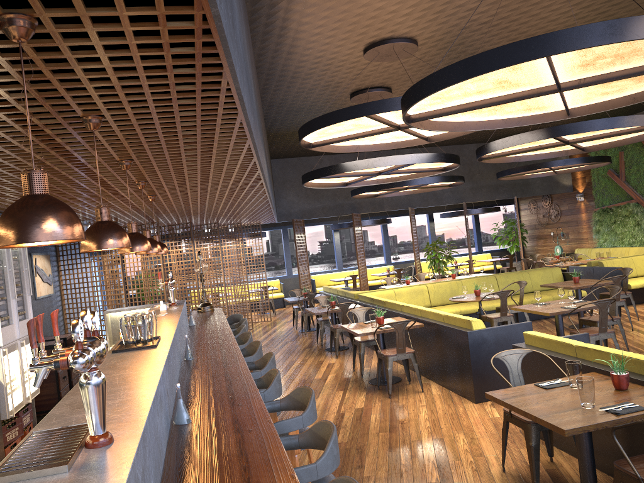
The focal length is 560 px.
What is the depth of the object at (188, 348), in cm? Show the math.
Edges: (187, 334), (187, 360)
Real size ~ 21.7 cm
Size in the image = 360 - 334 = 26 px
Depth = focal length * real size / size in the image = 560 * 21.7 / 26 = 467.4 cm
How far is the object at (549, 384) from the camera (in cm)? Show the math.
Edges: (535, 385), (567, 379)
Real size ~ 23.2 cm
Size in the image = sqrt((567 - 535)**2 + (385 - 379)**2) = 33 px
Depth = focal length * real size / size in the image = 560 * 23.2 / 33 = 393.7 cm
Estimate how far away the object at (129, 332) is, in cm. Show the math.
Edges: (124, 314), (126, 345)
Real size ~ 20.2 cm
Size in the image = sqrt((126 - 124)**2 + (345 - 314)**2) = 31 px
Depth = focal length * real size / size in the image = 560 * 20.2 / 31 = 364.9 cm
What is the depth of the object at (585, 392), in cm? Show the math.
Edges: (584, 375), (586, 408)
Real size ~ 20.3 cm
Size in the image = sqrt((586 - 584)**2 + (408 - 375)**2) = 33 px
Depth = focal length * real size / size in the image = 560 * 20.3 / 33 = 344.5 cm
